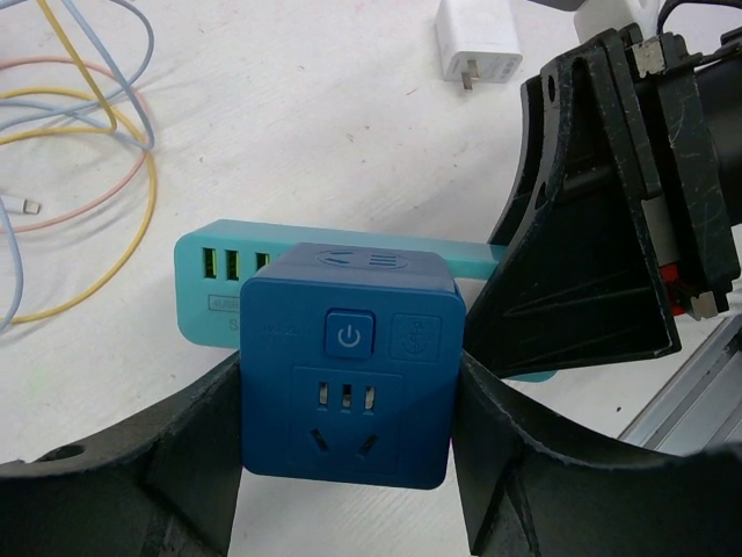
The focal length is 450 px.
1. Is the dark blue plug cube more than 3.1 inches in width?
no
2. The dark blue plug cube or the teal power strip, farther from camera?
teal power strip
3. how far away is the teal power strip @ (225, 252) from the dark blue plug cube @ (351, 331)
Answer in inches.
3.4
